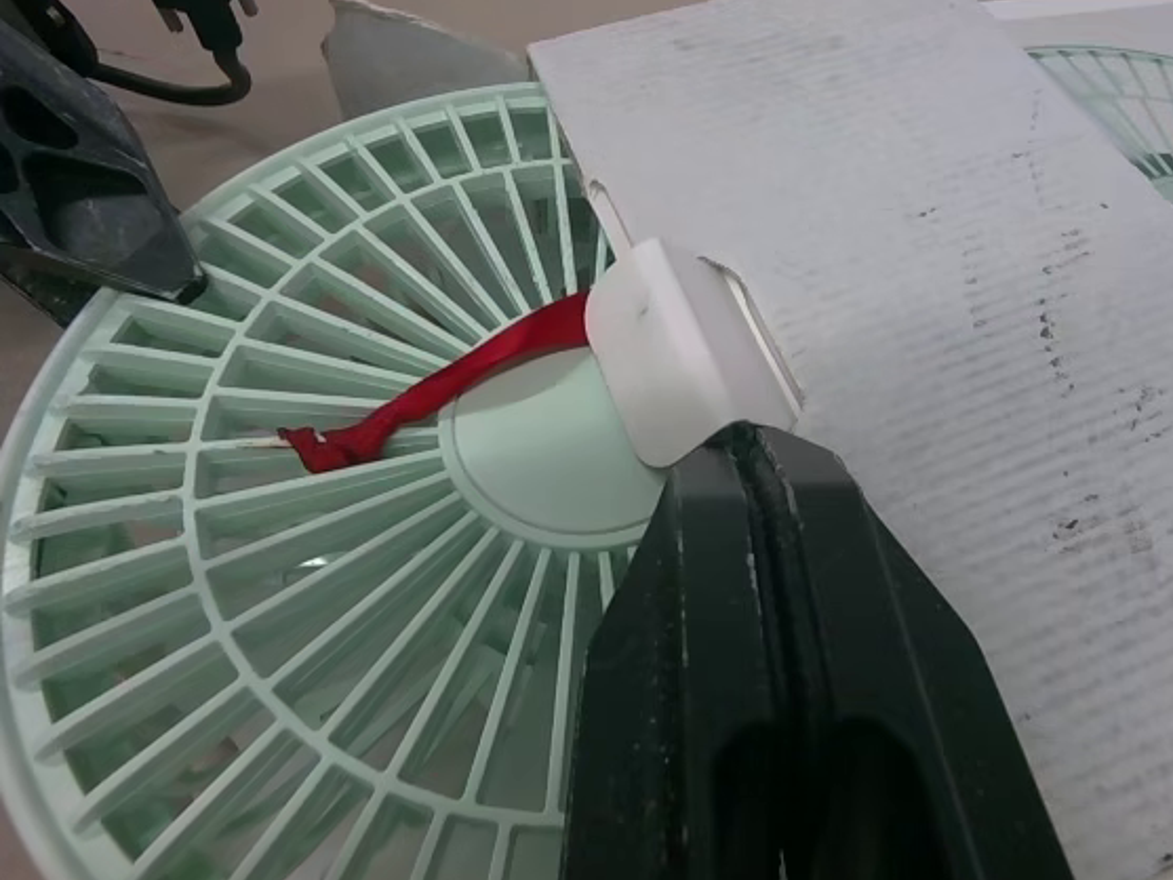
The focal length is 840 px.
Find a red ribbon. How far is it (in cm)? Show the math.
Pixel: (451, 388)
Opposite edges: (299, 457), (583, 325)
Size in the image = sqrt((583 - 299)^2 + (457 - 325)^2) = 313 px
Actual size: about 4.2 cm
Distance from the camera = focal length * actual size / size in the image = 840 * 4.2 / 313 = 11.3 cm
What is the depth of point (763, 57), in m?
0.148
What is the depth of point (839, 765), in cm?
5.8
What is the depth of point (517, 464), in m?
0.109
